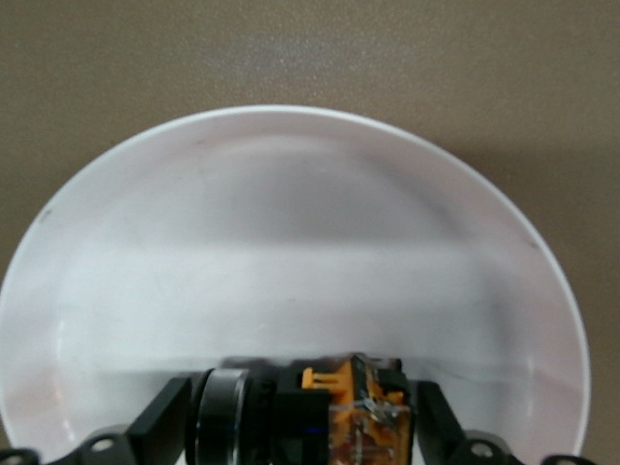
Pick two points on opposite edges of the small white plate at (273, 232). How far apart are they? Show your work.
Physical size ~ 16.4 cm
Edge pixels: (4, 281), (568, 286)
Size in the image = sqrt((568 - 4)**2 + (286 - 281)**2) = 564 px
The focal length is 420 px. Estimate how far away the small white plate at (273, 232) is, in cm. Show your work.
Distance from the camera = focal length * physical size / size in the image = 420 * 16.4 / 564 = 12.2 cm
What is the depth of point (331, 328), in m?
0.142
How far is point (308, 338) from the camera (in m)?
0.144
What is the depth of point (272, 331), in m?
0.144
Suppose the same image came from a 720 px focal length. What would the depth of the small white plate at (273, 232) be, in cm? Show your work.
Distance from the camera = focal length * physical size / size in the image = 720 * 16.4 / 564 = 20.9 cm
